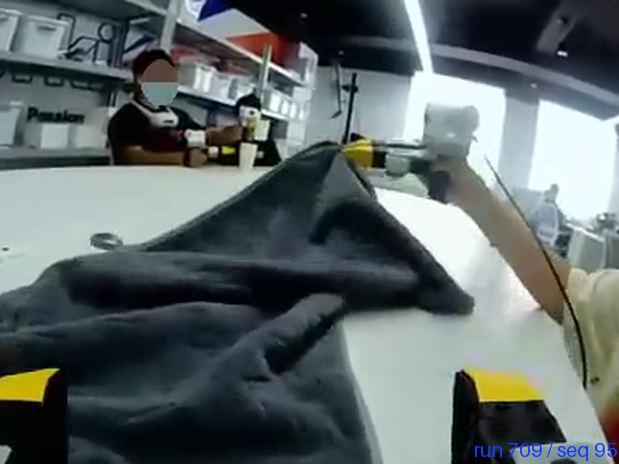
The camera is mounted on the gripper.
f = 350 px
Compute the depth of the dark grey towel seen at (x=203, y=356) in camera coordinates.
Depth: 0.20 m.
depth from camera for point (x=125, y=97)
Somewhere near 2.62 m.
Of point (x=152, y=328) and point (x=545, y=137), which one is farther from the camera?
Point (x=545, y=137) is more distant.
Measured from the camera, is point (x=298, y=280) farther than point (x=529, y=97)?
no
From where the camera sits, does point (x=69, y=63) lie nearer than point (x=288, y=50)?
yes
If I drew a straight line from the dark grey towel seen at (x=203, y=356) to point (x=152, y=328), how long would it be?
Roughly 0.04 m in a straight line.
